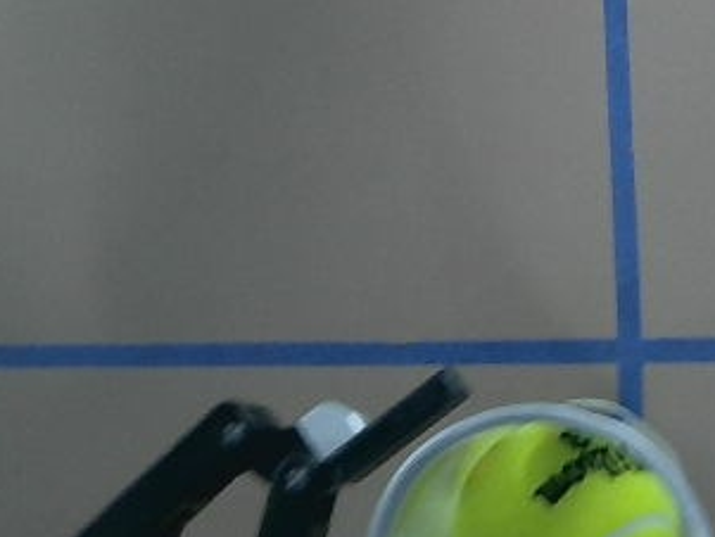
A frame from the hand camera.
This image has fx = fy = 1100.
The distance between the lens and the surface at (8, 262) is 518 mm.
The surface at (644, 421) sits 437 mm from the camera.
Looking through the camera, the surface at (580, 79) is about 459 mm away.
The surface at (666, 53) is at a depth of 450 mm.
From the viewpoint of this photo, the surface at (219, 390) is 486 mm away.
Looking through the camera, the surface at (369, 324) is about 471 mm away.
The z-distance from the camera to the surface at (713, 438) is 429 mm.
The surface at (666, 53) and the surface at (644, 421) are 154 mm apart.
